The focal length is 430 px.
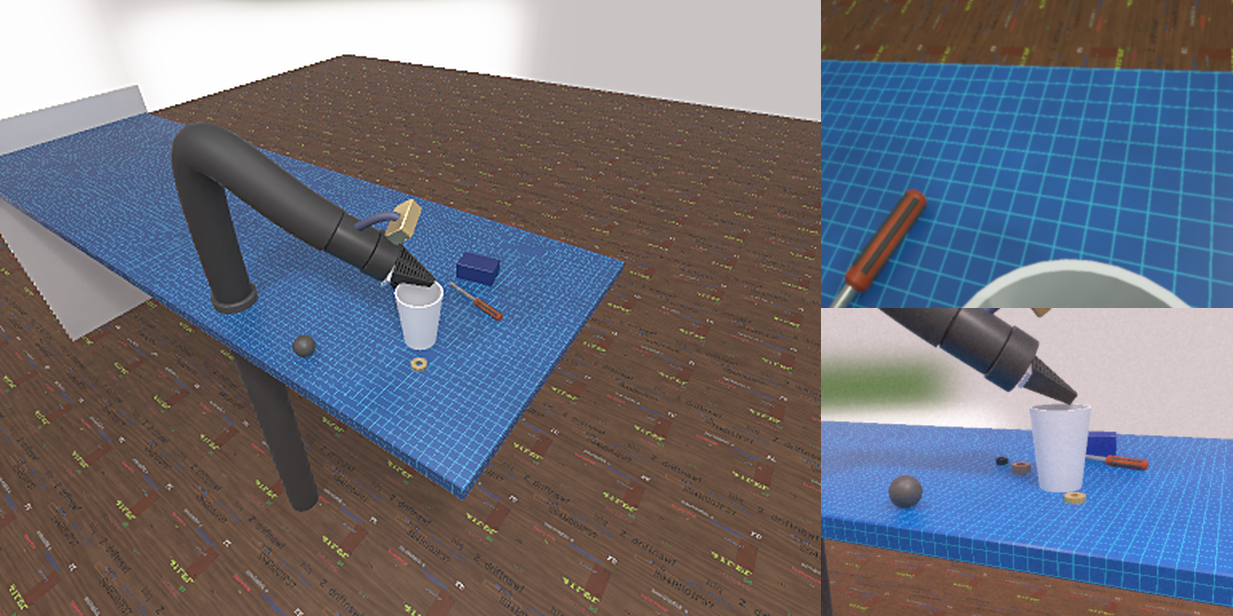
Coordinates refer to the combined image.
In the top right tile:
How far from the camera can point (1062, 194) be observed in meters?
0.267

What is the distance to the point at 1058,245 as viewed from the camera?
0.250 meters

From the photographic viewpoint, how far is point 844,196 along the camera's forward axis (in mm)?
292

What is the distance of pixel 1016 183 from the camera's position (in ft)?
0.904

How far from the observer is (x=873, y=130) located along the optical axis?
32.2 centimetres

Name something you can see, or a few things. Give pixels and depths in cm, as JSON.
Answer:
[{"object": "screwdriver", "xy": [854, 284], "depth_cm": 23.8}]

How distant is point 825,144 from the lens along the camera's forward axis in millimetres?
323
